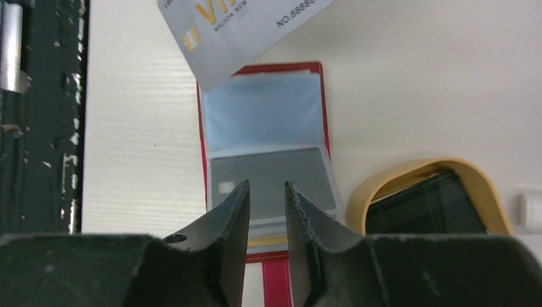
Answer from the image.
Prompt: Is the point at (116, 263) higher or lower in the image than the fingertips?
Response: Lower.

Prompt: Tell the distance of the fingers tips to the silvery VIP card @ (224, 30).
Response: About 8.0 cm.

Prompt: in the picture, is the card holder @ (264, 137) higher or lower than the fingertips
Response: Higher.

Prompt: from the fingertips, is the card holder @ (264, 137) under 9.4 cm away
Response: Yes.

